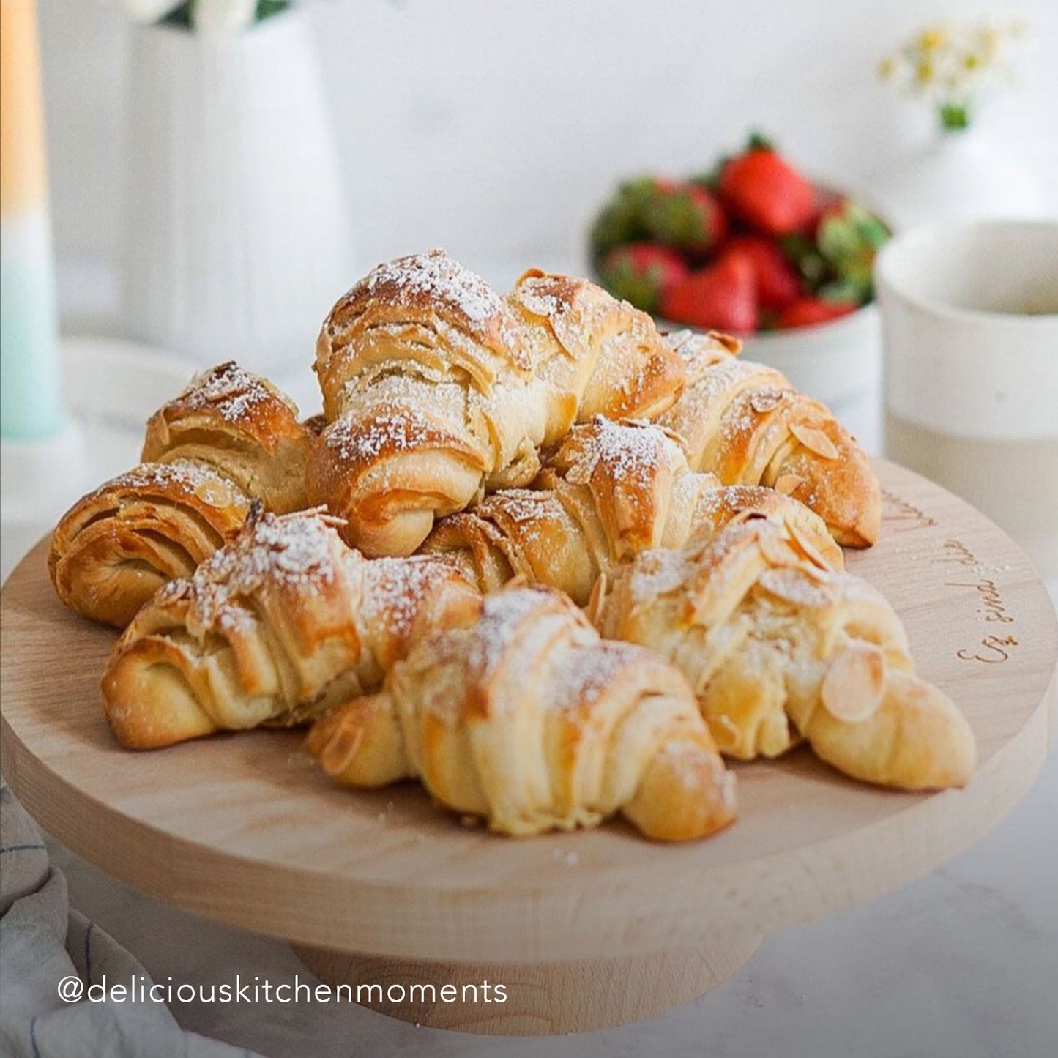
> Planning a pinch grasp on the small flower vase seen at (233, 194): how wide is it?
0.090 metres.
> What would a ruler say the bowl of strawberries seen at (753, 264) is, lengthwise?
0.126 metres.
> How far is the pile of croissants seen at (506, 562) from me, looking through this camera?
0.764 metres.
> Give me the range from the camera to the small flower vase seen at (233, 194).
1.065 metres.
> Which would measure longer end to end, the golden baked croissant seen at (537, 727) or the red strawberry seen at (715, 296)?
The golden baked croissant.
